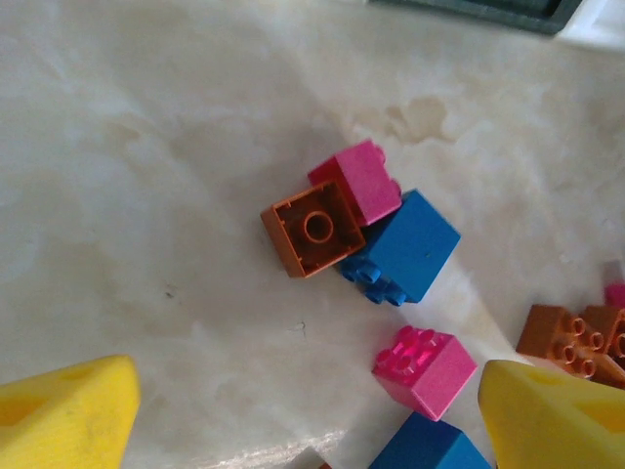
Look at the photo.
> Distance of the pink lego at (428, 366) from the lens?
A. 333 mm
B. 76 mm
C. 159 mm
D. 37 mm
C
> Would a 210 mm advance of the TCP along its approach vector fall short of the pink brick at (615, 292)?
A. No
B. Yes
A
